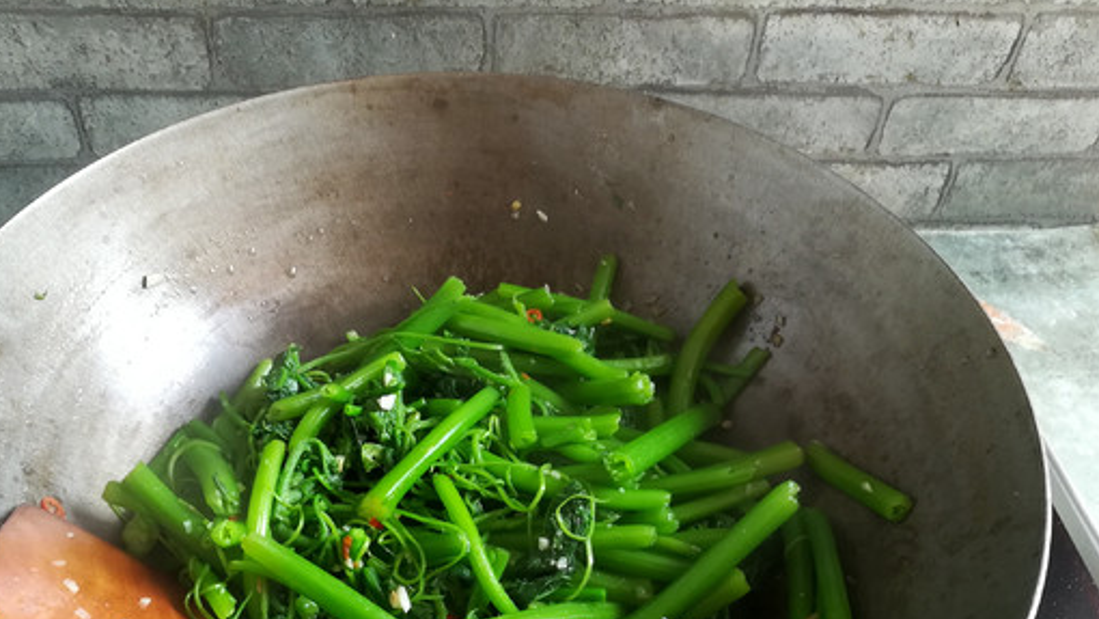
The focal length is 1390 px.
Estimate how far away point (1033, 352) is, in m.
0.564
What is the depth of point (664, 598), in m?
0.424
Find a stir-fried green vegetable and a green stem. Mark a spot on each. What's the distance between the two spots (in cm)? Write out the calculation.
Stir-fried green vegetable: at (488, 535), depth ≈ 44.3 cm
Green stem: at (354, 611), depth ≈ 40.7 cm
Offset across the image ≈ 4.4 cm
Depth offset = 44.3 − 40.7 = 3.6 cm
Distance = √(offset across the image² + depth offset²) = √(4.4² + 3.6²) = 5.7 cm
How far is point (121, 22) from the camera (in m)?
0.547
